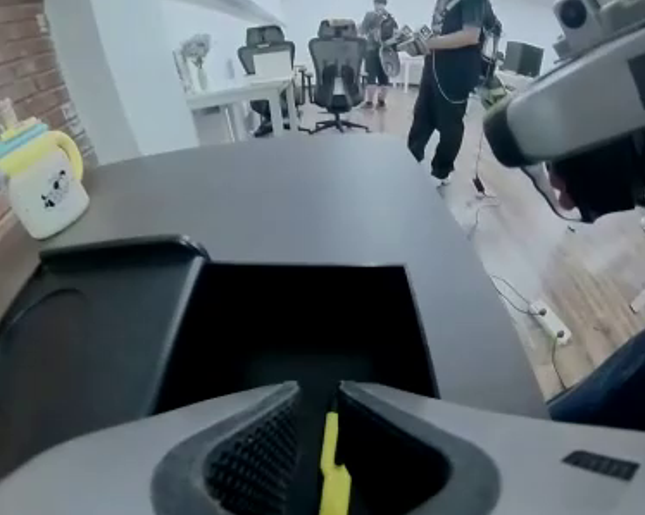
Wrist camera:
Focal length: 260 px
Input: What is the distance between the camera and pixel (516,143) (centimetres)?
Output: 7.3 cm
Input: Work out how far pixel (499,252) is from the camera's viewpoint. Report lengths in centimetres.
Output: 131.3 cm
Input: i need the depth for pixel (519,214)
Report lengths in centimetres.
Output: 156.6 cm
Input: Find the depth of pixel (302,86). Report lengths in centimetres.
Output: 245.3 cm
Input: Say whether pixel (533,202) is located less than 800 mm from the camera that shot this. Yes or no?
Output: No
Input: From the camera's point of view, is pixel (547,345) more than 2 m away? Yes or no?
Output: No
